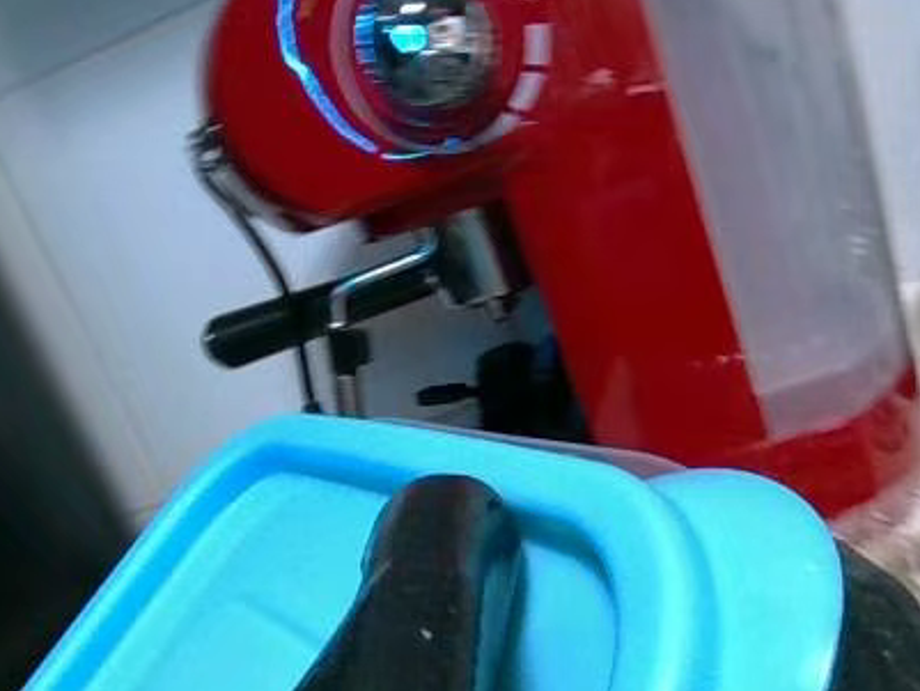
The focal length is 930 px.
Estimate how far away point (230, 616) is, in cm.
15.0
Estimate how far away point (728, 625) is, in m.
0.076
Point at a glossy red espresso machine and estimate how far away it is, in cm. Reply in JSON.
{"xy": [618, 88], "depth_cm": 31.8}
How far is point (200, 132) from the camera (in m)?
0.355
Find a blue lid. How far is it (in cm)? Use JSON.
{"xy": [664, 678], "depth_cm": 6.9}
